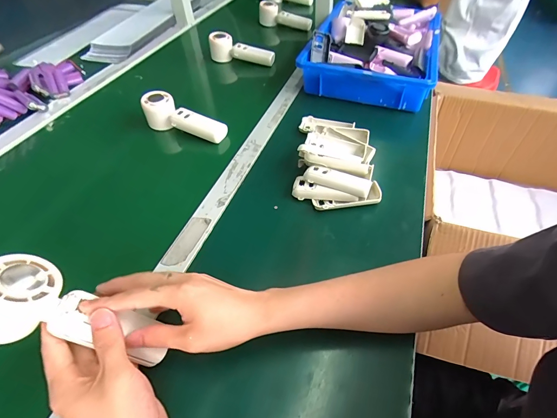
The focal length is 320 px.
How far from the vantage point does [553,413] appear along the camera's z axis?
0.259 metres

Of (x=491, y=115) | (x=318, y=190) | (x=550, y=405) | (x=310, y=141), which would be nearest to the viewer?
(x=550, y=405)

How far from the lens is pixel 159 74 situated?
3.690ft

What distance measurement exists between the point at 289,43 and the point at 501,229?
2.695ft

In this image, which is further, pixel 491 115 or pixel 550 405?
pixel 491 115

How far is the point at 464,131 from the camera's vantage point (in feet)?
2.643

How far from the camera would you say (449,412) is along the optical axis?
0.436 meters

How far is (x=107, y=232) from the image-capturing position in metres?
0.897

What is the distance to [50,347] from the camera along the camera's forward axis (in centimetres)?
30.7

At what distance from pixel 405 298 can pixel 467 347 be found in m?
0.206

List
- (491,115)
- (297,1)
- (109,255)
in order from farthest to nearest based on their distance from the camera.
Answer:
(297,1)
(109,255)
(491,115)

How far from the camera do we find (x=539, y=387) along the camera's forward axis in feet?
0.992

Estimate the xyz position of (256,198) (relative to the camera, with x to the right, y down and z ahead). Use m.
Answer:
(-0.032, -0.016, 0.517)

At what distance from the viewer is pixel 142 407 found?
0.275 m

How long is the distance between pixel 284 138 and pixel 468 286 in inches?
16.16

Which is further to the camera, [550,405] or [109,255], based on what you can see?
[109,255]

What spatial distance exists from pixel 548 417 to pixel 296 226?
0.347 metres

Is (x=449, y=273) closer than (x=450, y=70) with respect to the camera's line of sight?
Yes

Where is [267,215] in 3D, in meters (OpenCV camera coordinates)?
(-0.015, 0.010, 0.501)

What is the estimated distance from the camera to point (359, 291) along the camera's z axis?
34.5cm

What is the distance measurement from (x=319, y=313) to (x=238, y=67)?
728 millimetres

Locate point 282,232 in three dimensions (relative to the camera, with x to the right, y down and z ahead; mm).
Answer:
(8, 36, 490)

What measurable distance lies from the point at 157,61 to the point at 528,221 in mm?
1173
